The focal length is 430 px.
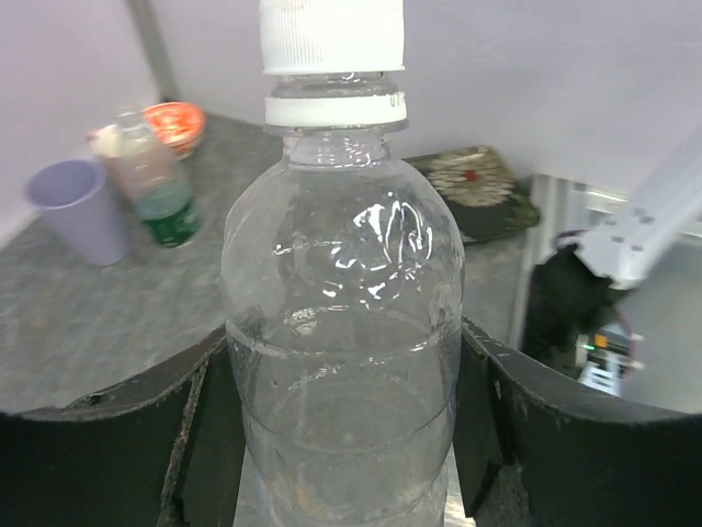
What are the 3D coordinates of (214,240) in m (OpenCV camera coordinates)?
(-0.208, -0.035, 0.625)

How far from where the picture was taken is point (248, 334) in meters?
0.088

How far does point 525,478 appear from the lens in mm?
77

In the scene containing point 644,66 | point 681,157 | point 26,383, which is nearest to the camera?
point 681,157

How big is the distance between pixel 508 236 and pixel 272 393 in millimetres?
618

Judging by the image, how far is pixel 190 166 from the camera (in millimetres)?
720

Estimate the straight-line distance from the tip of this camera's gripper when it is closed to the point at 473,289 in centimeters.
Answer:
47.1

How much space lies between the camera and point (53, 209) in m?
0.481

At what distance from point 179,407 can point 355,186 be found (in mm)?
53

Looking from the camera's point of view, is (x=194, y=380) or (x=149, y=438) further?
(x=194, y=380)

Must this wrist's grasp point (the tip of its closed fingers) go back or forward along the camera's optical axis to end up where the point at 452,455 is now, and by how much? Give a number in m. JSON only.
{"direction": "forward", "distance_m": 0.301}

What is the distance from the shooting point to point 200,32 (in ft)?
2.437

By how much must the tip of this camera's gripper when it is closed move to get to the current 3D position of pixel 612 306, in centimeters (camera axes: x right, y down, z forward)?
(26.3, 2.4, 28.7)

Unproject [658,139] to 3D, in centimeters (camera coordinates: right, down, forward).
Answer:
(44.5, -18.4, 62.7)

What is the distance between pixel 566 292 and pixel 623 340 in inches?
6.93

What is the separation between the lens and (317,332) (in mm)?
83

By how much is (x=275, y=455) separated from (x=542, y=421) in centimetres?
5.7

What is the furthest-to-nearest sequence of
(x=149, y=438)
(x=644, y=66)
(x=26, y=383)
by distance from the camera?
(x=644, y=66)
(x=26, y=383)
(x=149, y=438)

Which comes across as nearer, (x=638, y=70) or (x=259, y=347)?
(x=259, y=347)

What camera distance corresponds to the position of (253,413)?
0.313ft

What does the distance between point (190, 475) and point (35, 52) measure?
2.496 ft

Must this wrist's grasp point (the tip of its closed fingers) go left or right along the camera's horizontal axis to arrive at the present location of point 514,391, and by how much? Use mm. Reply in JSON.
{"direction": "right", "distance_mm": 32}

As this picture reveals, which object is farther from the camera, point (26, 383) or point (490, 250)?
point (490, 250)

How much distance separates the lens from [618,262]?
403mm

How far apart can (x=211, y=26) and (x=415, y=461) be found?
819mm

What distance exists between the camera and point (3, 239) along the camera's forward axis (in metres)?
0.611

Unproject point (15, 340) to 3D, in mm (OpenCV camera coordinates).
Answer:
(-417, 93, 519)
